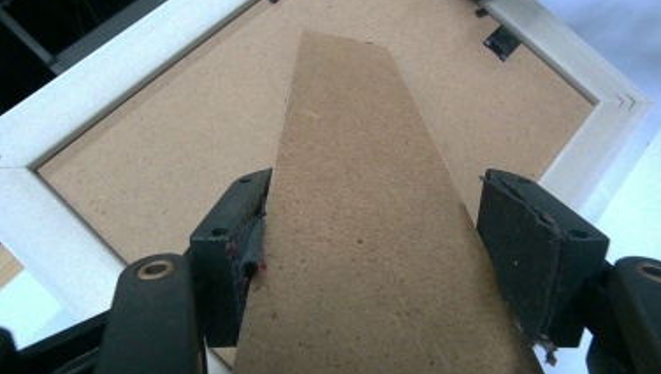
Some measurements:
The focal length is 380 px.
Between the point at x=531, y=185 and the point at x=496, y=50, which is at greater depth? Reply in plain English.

The point at x=496, y=50.

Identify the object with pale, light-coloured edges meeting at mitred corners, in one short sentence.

It looks like the back of a picture frame.

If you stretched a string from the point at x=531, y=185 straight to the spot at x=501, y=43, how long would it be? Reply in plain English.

I'd say 135 millimetres.

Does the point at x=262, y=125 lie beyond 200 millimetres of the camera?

No.

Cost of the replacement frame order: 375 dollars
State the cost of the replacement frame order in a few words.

375 dollars

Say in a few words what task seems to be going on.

Handling a brown board over a frame

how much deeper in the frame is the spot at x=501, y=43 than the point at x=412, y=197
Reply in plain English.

The spot at x=501, y=43 is 94 millimetres farther back.

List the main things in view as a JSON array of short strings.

["brown fibreboard strip", "light-coloured frame", "brown backing board", "black gripper fingers"]

